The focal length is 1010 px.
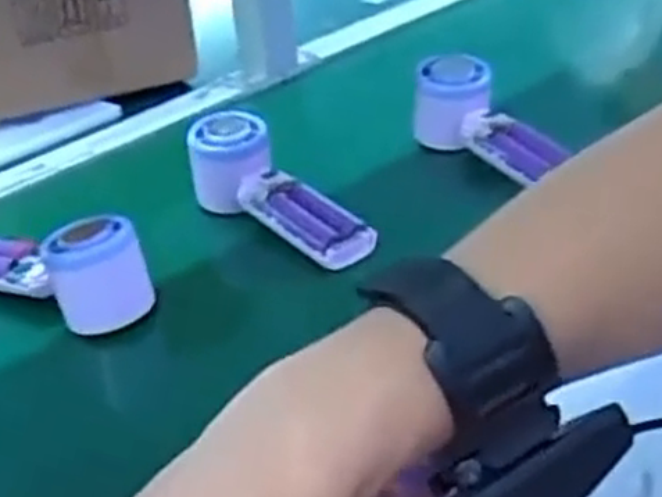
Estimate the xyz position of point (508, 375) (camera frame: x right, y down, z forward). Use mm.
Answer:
(51, 36, 293)

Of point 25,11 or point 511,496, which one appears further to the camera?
point 25,11

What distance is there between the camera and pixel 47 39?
2.802 ft

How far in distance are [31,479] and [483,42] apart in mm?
803

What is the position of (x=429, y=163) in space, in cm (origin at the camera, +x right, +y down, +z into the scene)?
(7.3, -6.4, 76.4)

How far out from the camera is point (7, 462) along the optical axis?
0.557 m

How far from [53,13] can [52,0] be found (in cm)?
1.0

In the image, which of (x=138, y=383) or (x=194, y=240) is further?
(x=194, y=240)

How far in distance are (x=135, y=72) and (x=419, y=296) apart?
25.95 inches

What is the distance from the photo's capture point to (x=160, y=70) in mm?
917

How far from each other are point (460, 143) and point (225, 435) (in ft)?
1.642

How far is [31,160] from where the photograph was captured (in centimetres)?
81.4

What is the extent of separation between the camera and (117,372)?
2.008ft

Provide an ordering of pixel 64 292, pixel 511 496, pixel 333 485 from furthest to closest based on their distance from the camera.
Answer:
pixel 64 292
pixel 511 496
pixel 333 485

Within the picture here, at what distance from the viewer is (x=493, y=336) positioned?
0.290 m

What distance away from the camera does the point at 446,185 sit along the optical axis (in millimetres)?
752

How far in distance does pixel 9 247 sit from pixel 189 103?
297 millimetres

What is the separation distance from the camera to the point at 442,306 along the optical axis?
293mm

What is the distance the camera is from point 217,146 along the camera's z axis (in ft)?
2.285

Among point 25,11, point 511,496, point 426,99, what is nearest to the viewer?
point 511,496

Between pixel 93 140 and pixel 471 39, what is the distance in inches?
20.08

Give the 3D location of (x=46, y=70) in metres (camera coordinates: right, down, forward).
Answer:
(-0.246, -0.154, 0.864)

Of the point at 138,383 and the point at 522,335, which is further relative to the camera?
the point at 138,383
